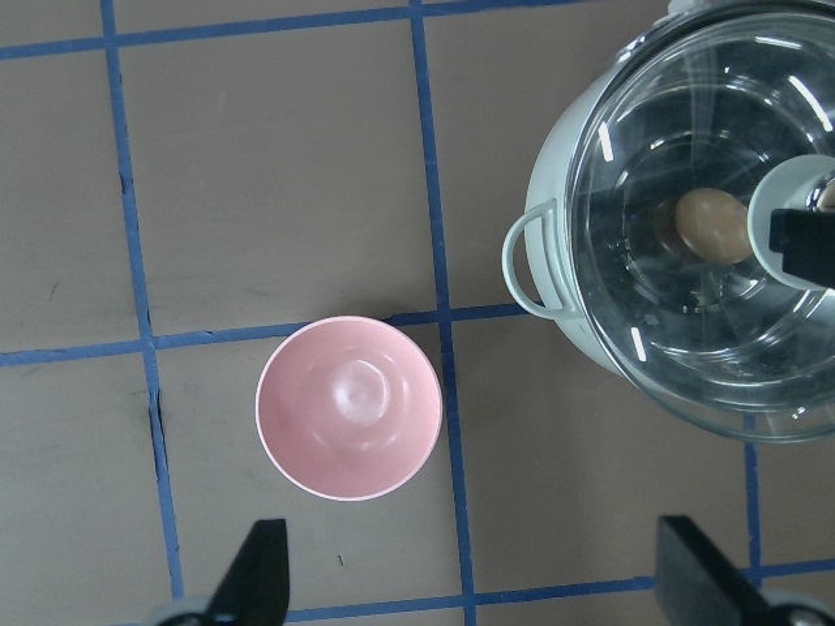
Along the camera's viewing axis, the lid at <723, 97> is 41 cm out.
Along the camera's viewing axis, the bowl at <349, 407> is 48 cm out.
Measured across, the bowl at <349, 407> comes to 13 cm.
